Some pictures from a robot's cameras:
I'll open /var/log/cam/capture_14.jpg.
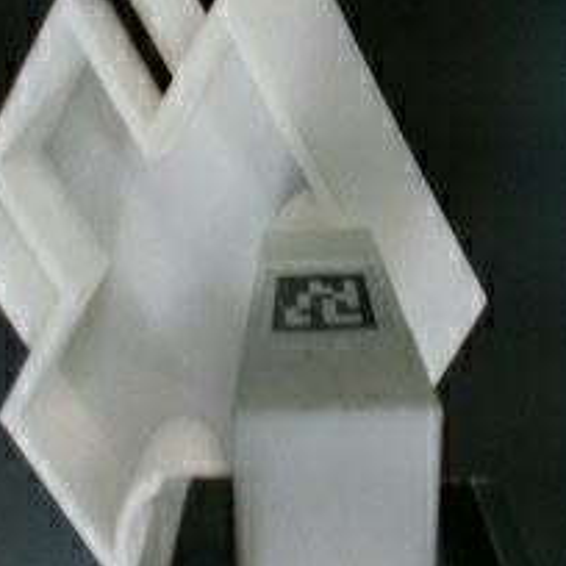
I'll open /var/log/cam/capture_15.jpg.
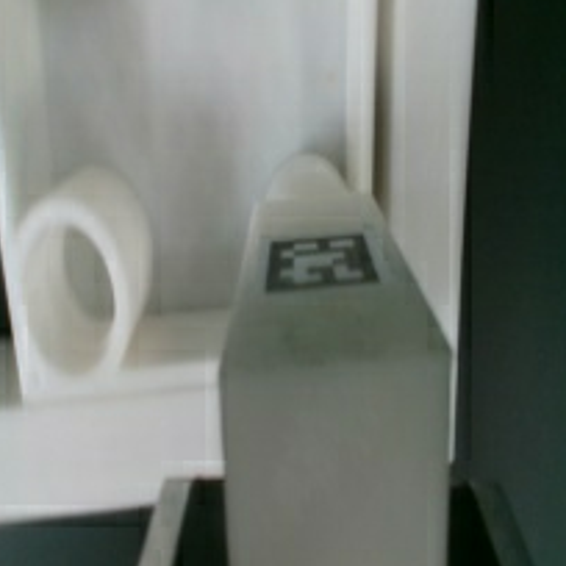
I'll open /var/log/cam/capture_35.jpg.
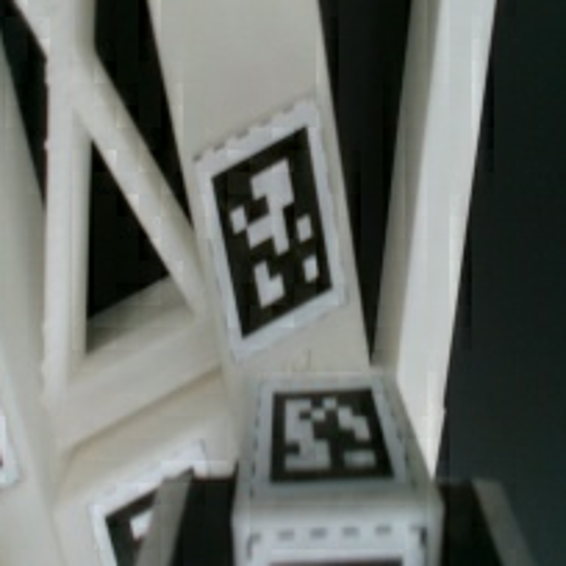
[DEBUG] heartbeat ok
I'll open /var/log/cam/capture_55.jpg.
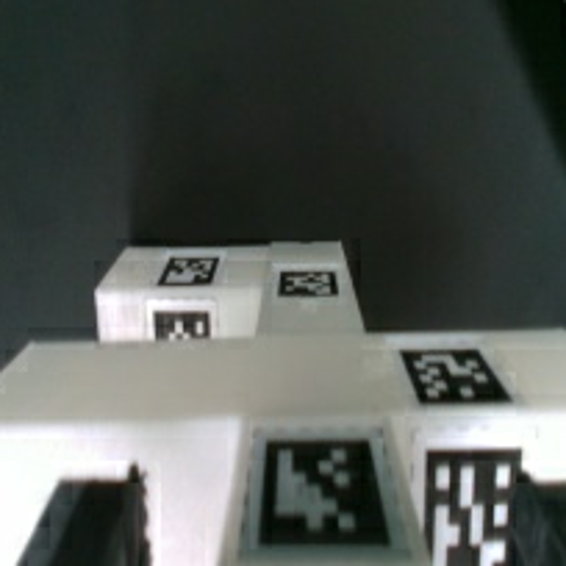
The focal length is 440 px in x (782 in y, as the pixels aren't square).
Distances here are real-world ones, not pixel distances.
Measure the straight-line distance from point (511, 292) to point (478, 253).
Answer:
0.7 inches
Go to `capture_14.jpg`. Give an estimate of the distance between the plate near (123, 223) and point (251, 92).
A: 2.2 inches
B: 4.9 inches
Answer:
A: 2.2 inches
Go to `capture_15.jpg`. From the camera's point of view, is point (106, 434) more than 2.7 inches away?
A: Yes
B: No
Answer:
A: Yes
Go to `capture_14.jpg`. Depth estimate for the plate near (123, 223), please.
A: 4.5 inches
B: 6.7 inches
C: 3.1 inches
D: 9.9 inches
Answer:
B: 6.7 inches
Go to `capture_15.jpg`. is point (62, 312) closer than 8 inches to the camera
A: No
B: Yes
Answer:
B: Yes
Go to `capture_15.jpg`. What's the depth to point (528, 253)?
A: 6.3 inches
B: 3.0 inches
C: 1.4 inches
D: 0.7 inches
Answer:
A: 6.3 inches
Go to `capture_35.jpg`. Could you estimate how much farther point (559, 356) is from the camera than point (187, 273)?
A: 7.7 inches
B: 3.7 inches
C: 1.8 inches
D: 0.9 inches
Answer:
B: 3.7 inches
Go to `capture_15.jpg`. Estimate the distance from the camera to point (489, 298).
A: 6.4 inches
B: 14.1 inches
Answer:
A: 6.4 inches
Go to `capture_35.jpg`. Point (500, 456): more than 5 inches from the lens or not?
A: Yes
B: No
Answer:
A: Yes
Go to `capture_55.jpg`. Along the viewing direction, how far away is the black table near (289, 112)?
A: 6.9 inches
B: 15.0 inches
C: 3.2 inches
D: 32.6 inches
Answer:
A: 6.9 inches
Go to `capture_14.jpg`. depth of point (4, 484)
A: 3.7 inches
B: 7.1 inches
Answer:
B: 7.1 inches
